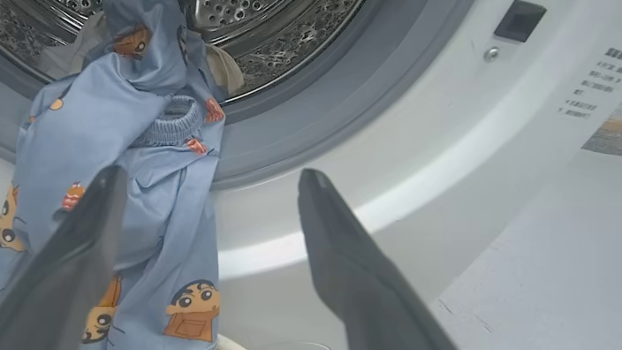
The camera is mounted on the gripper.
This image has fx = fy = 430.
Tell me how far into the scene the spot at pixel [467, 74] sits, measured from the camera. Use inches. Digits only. 11.4
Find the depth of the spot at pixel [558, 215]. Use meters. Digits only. 1.101
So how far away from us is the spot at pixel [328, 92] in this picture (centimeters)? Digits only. 30.2
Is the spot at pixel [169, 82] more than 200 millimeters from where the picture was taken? Yes
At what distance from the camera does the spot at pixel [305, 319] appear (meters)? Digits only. 0.443
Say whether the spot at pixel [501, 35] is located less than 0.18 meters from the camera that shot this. No
